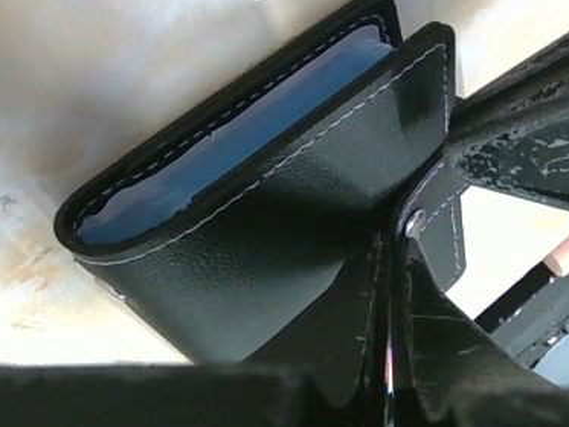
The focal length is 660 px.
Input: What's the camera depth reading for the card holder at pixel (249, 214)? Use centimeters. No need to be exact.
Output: About 12 cm
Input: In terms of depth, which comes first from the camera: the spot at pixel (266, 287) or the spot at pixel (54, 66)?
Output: The spot at pixel (54, 66)
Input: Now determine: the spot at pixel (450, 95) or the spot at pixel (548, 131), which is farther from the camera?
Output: The spot at pixel (450, 95)
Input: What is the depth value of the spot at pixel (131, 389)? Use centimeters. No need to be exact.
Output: About 4 cm
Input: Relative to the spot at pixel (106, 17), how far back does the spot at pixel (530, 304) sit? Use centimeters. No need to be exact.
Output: About 24 cm
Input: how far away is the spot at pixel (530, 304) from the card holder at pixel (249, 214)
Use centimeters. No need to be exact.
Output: About 27 cm
